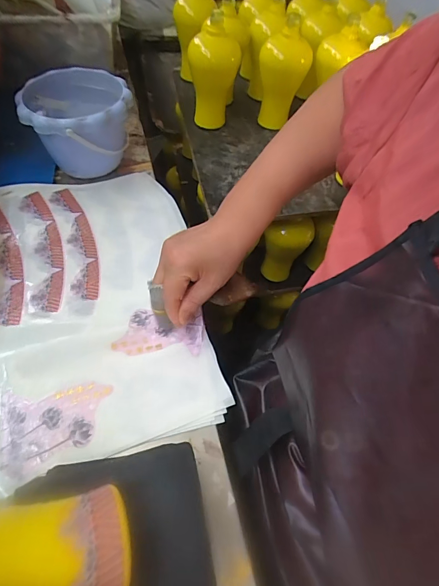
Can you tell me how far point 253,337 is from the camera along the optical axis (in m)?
1.051

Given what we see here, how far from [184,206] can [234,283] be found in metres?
0.779

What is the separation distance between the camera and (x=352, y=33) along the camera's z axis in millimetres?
738

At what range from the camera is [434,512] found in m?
0.180

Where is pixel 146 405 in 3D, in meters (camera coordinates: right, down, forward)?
(-0.075, 0.115, 0.374)

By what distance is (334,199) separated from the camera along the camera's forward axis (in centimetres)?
69.4

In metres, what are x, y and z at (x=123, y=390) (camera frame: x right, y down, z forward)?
(-0.101, 0.102, 0.382)

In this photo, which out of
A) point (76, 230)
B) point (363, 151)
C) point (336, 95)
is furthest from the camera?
point (76, 230)

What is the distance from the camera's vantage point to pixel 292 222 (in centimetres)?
73.1

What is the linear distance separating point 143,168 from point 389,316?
50.5cm

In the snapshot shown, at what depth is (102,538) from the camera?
0.727 ft

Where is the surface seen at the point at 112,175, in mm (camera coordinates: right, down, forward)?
(-175, -194, 588)

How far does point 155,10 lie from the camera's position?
2.014 m

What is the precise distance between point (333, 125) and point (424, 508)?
0.343m

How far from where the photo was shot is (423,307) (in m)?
0.200

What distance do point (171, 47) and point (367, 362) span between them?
2.525 metres

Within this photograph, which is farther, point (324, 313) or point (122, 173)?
point (122, 173)

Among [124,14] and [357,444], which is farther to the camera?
[124,14]

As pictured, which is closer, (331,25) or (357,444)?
(357,444)

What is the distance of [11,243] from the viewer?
1.581 ft

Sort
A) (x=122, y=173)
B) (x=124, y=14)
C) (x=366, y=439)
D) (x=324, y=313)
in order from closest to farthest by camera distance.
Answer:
(x=366, y=439) → (x=324, y=313) → (x=122, y=173) → (x=124, y=14)

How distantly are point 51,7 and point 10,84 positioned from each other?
15.9cm

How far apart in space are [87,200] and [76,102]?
0.571 feet
